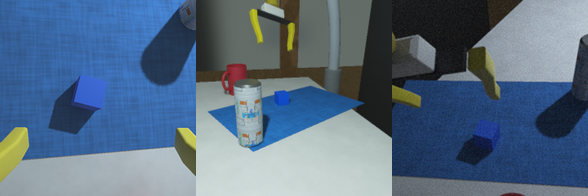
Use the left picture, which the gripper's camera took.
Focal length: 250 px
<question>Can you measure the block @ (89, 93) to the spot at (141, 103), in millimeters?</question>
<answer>95 millimeters.</answer>
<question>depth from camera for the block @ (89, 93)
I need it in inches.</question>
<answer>12.7 inches.</answer>
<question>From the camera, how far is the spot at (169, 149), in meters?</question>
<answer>0.376 meters.</answer>
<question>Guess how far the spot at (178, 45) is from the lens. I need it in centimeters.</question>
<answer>40.6 centimeters.</answer>
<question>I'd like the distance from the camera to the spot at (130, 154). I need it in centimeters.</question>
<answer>36.2 centimeters.</answer>
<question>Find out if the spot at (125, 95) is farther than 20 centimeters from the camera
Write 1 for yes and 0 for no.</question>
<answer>1</answer>
